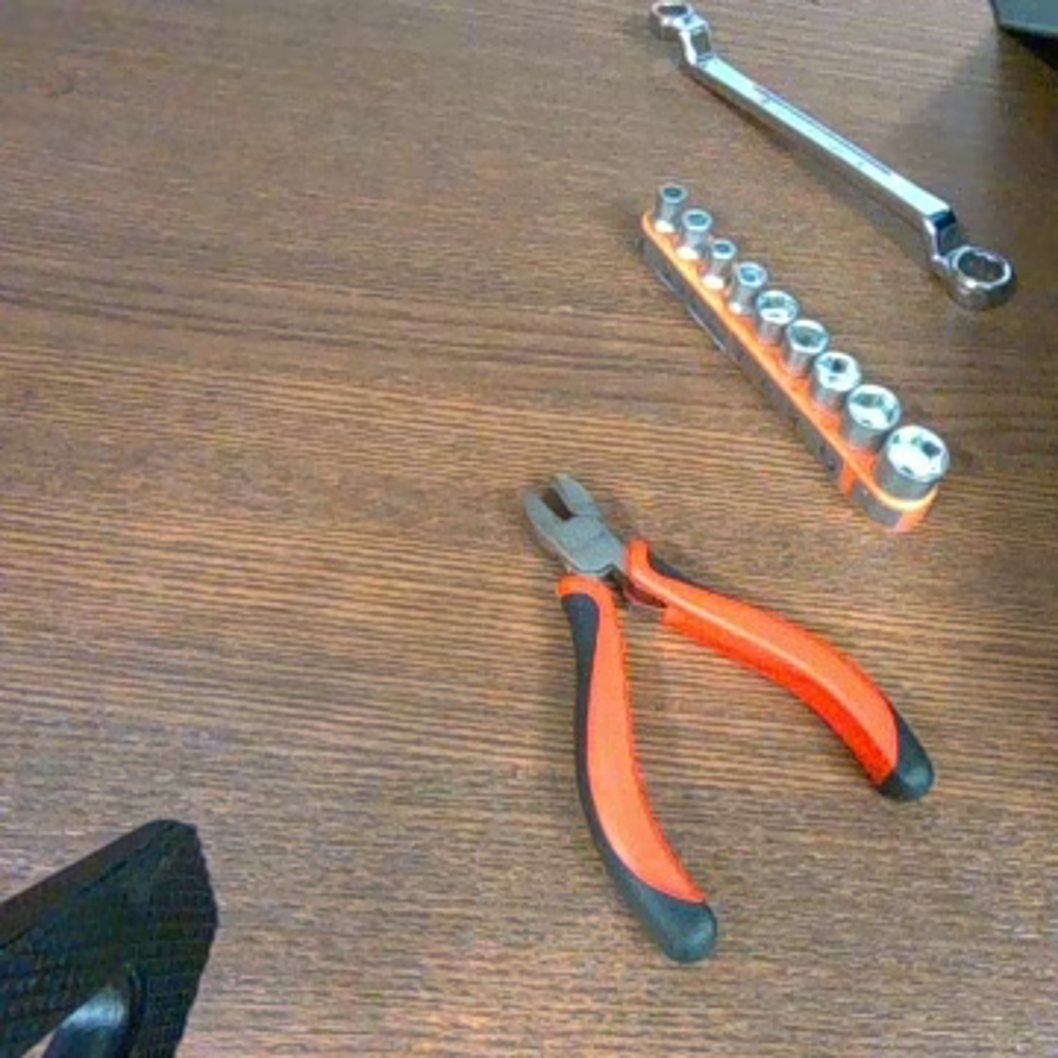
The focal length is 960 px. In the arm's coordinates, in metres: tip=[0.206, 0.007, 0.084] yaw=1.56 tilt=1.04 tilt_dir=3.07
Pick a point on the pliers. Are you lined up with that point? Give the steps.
Pliers: pixel (615, 568)
Where the gripper would land, going straight down: (602, 1001)
Offset right in the image ≈ -0.002 m
Offset up in the image ≈ 0.087 m
Image right, in the arm's axes = (cos(yaw), sin(yaw)) = (cos(1.56), sin(1.56)) = (0.011, 1.000)
Image up, in the arm's axes = (-sin(yaw), cos(yaw)) = (-1.000, 0.011)
Move = offset right × image right + offset up × image up = -0.002 × (0.011, 1.000) + 0.087 × (-1.000, 0.011) = (-0.087, -0.001) m
Target = tip + move = (0.206, 0.007) + (-0.087, -0.001) = (0.119, 0.006) m
Length of the move = √((-0.087)² + (-0.001)²) = 0.087 m
Lined up (within 0.02 m)? 0.087 ≥ 0.02, so no
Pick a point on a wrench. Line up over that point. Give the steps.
Wrench: pixel (974, 268)
Where the gripper would land, going straight down: (602, 1001)
Offset right in the image ≈ 0.103 m
Offset up in the image ≈ 0.203 m
Image right, in the arm's axes = (cos(yaw), sin(yaw)) = (cos(1.56), sin(1.56)) = (0.011, 1.000)
Image up, in the arm's axes = (-sin(yaw), cos(yaw)) = (-1.000, 0.011)
Move = offset right × image right + offset up × image up = 0.103 × (0.011, 1.000) + 0.203 × (-1.000, 0.011) = (-0.202, 0.105) m
Target = tip + move = (0.206, 0.007) + (-0.202, 0.105) = (0.004, 0.112) m
Length of the move = √((-0.202)² + 0.105²) = 0.228 m
Lined up to begin with (within 0.02 m)? 0.228 ≥ 0.02, so no
